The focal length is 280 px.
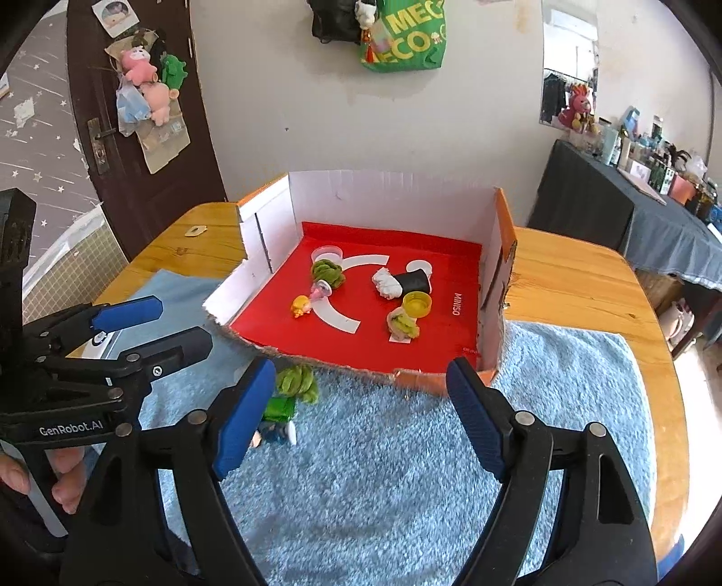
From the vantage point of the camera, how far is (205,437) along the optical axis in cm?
6.3

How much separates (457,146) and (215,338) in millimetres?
1240

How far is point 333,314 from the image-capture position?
0.969ft

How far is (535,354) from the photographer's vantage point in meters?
0.236

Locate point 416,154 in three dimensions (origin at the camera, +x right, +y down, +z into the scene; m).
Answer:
(0.269, -0.626, 1.184)

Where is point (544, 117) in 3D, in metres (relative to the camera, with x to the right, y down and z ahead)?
(0.827, -0.760, 0.861)

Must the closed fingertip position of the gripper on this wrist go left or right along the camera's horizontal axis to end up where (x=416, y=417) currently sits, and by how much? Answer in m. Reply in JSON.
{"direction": "right", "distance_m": 0.046}

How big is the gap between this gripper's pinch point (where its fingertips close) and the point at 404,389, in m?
0.120

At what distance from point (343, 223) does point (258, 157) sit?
1.315 metres

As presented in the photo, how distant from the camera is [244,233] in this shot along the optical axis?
301 mm

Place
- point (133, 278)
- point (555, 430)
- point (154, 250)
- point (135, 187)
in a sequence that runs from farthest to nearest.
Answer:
point (135, 187) > point (154, 250) > point (133, 278) > point (555, 430)

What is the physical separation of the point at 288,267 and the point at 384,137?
3.494 feet

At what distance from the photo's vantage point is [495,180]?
1.151 metres

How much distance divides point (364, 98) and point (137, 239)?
4.129 ft

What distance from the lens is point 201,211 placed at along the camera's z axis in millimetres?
574

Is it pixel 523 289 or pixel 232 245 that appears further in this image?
pixel 232 245

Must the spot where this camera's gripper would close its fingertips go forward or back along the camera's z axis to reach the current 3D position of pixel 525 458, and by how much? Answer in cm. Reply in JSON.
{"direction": "back", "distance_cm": 7.6}

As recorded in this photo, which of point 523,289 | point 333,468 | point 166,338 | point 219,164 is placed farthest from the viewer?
point 219,164

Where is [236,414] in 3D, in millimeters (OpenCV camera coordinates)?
(-38, 40, 75)

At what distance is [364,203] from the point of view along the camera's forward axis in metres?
0.353

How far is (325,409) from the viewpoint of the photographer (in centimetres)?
22.2

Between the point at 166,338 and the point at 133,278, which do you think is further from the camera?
the point at 133,278

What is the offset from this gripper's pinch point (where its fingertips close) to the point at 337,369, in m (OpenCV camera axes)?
(-0.016, 0.023, 0.067)

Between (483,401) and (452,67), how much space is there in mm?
1279

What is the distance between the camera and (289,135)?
1.260 metres

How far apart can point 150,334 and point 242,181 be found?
1489mm
